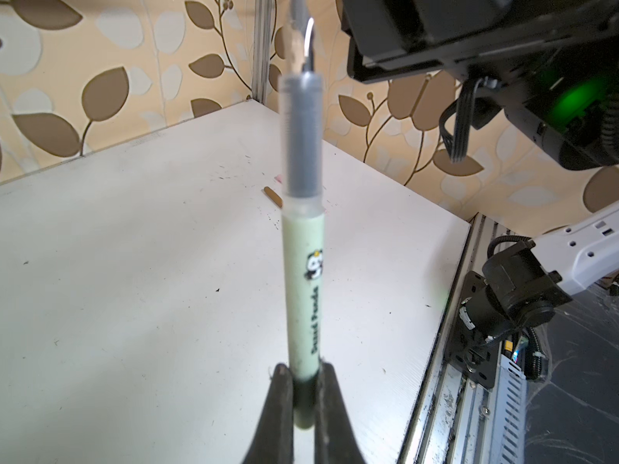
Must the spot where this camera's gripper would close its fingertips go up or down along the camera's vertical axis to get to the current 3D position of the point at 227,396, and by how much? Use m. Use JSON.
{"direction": "down", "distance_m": 0.129}

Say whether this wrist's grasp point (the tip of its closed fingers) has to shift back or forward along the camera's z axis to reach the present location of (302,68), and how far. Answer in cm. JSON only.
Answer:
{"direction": "back", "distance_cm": 4.2}

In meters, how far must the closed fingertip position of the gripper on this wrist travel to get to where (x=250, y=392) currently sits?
0.256

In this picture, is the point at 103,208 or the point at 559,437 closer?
the point at 559,437

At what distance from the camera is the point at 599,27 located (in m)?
0.085

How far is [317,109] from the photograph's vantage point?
0.057 m

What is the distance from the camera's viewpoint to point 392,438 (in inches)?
12.08

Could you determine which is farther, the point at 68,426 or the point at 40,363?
the point at 40,363

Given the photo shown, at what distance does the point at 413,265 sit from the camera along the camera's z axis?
490mm

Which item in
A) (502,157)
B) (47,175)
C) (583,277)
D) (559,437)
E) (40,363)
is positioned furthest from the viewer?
(502,157)

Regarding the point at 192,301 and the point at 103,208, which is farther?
the point at 103,208

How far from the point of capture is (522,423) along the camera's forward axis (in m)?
0.344

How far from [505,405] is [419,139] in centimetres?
52.3

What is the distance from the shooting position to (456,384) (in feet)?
1.188

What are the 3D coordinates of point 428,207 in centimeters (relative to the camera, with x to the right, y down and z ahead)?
(28.0, -5.4, 61.7)

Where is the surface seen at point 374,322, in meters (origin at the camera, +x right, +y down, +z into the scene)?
(0.099, 0.129, 0.398)

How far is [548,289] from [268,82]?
813mm

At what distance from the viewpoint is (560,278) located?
0.316 m

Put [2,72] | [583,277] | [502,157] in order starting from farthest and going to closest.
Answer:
[502,157]
[2,72]
[583,277]

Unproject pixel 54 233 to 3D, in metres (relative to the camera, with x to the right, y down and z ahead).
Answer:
(-0.389, 0.002, 0.384)

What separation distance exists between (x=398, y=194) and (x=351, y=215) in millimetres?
160

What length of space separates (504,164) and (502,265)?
0.314 metres

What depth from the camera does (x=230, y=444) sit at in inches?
10.74

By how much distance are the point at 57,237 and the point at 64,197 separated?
86 millimetres

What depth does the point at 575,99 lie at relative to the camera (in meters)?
0.170

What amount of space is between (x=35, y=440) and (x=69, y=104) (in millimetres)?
495

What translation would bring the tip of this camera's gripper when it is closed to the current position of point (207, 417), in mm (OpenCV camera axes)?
(-111, 141, 188)
